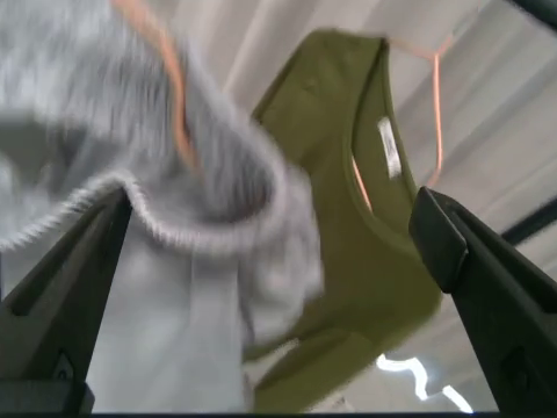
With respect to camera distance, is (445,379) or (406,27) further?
(445,379)

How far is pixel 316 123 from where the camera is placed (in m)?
0.49

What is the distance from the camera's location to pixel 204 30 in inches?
45.89

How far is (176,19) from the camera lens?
1.17m

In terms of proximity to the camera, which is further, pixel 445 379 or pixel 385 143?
pixel 445 379

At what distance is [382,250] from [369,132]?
133mm

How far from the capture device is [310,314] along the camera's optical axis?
435 mm

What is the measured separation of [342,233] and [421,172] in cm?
79.0

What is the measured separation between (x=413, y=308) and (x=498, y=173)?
88.8cm

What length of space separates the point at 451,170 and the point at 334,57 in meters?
0.75

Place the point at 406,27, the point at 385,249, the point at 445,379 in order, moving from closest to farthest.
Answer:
the point at 385,249 < the point at 406,27 < the point at 445,379

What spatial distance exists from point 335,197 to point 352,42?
0.631ft

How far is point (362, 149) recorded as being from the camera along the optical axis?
42.1cm

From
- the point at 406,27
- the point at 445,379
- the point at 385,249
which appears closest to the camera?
the point at 385,249

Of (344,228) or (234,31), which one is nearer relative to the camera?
(344,228)

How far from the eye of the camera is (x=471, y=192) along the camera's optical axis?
43.81 inches

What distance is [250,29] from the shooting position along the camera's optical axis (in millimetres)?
1109

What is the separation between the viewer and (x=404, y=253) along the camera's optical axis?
0.35 m

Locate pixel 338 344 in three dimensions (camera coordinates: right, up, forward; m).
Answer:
(0.062, -0.141, 0.398)

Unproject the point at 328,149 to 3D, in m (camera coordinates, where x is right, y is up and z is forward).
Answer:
(0.060, 0.072, 0.459)

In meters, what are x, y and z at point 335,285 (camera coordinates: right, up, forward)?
(0.060, -0.080, 0.406)

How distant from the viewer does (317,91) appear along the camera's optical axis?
0.50 metres

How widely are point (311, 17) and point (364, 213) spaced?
82.8cm
